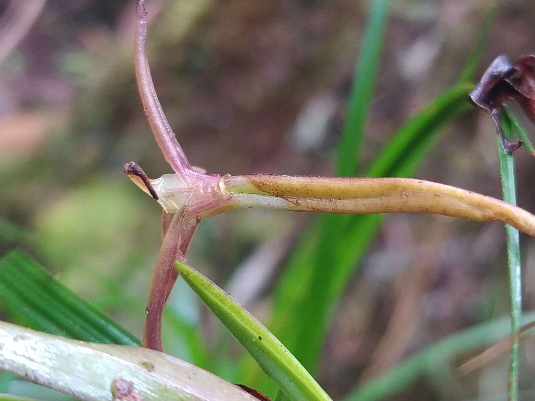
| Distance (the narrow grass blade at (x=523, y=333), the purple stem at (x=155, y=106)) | 2 inches |
